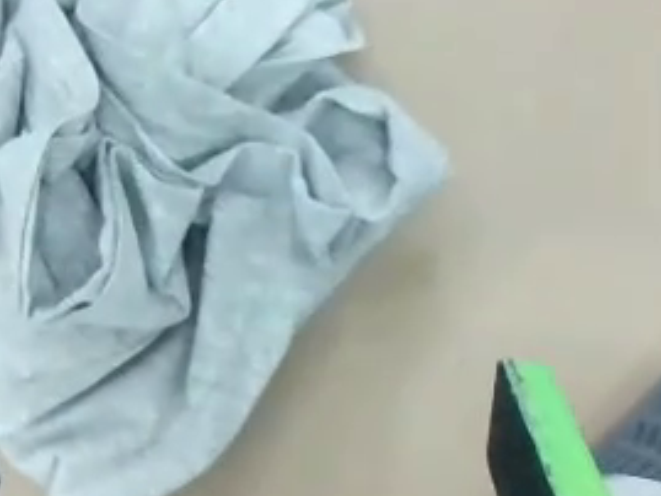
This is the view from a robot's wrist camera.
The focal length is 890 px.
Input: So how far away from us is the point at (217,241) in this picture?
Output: 32.7 centimeters
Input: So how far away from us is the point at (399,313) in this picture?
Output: 36.8 centimeters
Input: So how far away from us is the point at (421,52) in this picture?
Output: 36.9 centimeters
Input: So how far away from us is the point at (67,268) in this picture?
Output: 30.4 centimeters
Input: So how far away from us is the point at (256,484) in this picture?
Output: 36.0 centimeters
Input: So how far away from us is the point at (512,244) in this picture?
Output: 37.4 centimeters
